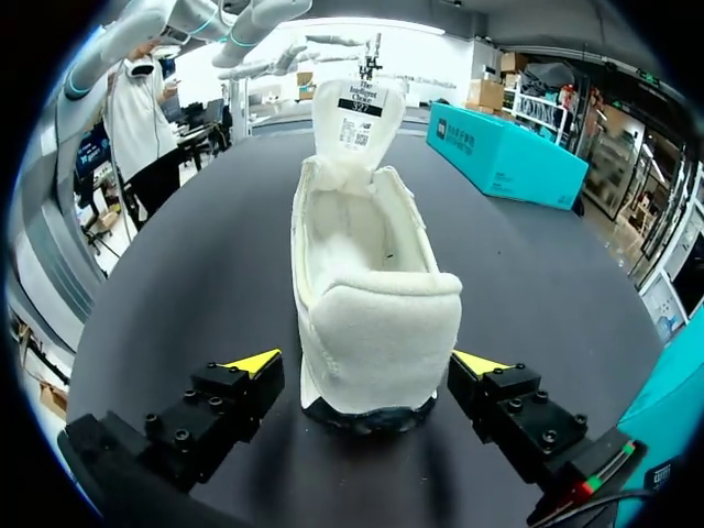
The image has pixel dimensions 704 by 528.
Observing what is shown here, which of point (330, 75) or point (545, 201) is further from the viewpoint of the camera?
point (330, 75)

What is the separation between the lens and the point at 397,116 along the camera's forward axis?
13.9cm

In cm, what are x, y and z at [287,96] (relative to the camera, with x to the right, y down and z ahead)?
(-140.0, -306.5, 302.1)

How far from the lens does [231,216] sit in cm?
29.4

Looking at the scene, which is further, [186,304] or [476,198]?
[476,198]

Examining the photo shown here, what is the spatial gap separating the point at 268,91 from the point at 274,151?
396.0 cm

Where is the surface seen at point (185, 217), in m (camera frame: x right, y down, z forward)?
(-0.312, -0.092, 0.297)

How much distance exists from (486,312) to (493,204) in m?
0.252

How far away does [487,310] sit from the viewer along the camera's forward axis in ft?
0.646

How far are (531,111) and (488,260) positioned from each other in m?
3.811

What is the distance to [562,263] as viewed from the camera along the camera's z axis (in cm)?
25.5

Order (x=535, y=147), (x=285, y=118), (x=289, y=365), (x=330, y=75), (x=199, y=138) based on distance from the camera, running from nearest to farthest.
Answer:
(x=289, y=365)
(x=535, y=147)
(x=285, y=118)
(x=199, y=138)
(x=330, y=75)

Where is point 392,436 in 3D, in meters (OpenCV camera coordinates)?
(0.016, 0.109, 0.123)

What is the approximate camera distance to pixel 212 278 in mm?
208

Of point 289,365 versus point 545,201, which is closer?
point 289,365

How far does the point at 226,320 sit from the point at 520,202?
51.5 centimetres

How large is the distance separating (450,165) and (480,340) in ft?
1.454

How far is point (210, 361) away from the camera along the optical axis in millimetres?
147

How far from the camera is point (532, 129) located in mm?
2313

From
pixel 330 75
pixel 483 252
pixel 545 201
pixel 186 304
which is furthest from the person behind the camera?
pixel 330 75

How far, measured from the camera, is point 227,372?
0.067 meters

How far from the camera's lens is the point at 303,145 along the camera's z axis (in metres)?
0.552

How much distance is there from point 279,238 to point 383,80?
3997mm
